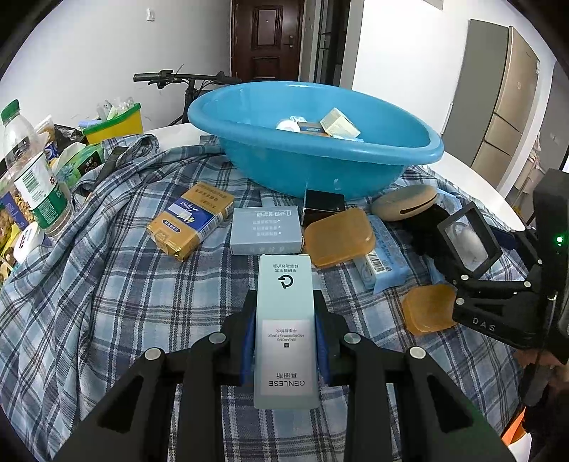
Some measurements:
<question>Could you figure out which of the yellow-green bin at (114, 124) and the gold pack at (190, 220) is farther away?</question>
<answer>the yellow-green bin</answer>
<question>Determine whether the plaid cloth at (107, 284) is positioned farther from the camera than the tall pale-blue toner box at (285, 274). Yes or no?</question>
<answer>yes</answer>
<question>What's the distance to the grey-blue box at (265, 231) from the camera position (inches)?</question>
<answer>7.6 inches</answer>
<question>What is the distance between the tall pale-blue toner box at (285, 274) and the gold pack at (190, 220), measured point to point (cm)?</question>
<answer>12.8 centimeters</answer>
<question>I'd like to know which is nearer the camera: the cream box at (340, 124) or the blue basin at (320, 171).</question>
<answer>the blue basin</answer>
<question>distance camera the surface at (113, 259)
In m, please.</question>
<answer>0.182 meters</answer>
